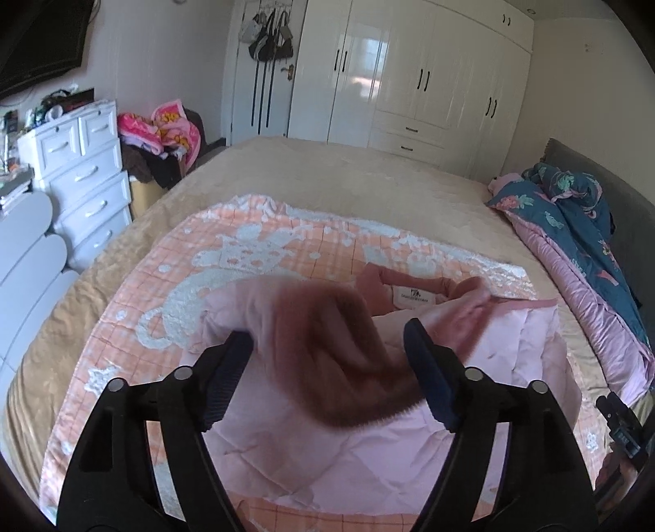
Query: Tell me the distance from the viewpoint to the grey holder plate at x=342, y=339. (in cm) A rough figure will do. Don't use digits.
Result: grey holder plate not visible
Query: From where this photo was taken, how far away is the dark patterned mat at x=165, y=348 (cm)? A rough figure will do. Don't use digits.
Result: not in the image
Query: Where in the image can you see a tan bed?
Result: x=368, y=183
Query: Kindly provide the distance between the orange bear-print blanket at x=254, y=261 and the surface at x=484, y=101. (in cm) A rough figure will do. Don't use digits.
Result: two hundred seventy-four centimetres
